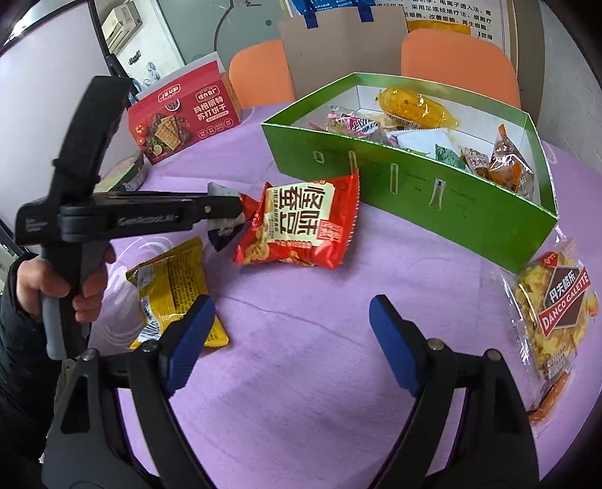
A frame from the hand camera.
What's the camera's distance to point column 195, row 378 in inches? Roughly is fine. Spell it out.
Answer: six inches
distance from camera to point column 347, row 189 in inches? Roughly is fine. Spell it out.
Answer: seven inches
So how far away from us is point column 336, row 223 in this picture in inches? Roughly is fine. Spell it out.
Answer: six inches
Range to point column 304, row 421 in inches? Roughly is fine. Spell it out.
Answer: four inches
